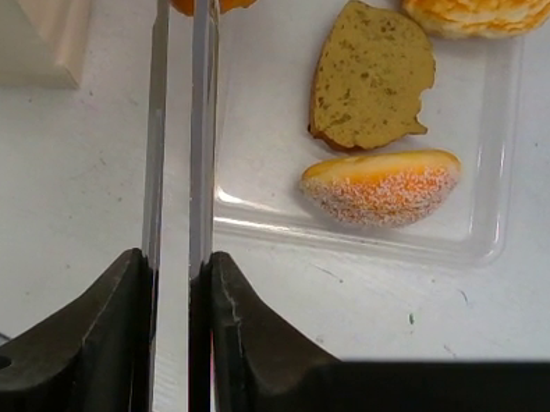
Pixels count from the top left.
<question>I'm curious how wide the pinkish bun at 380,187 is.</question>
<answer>5.2 cm.</answer>
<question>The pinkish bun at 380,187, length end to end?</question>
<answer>10.6 cm.</answer>
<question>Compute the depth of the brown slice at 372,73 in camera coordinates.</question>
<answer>41.9 cm.</answer>
